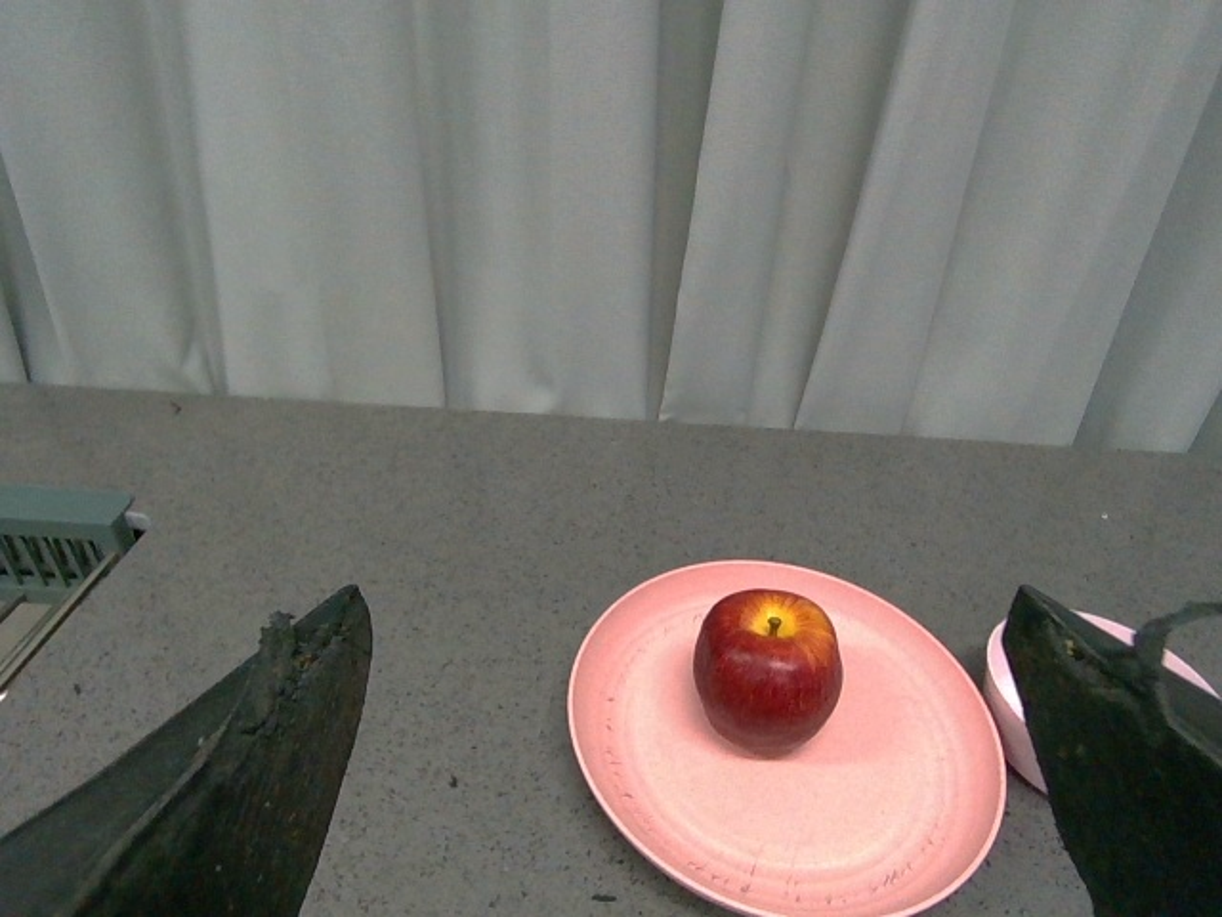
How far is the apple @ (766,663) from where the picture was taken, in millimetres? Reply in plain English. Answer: The camera is separated from the apple @ (766,663) by 366 mm.
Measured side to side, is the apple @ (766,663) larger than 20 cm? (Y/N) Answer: N
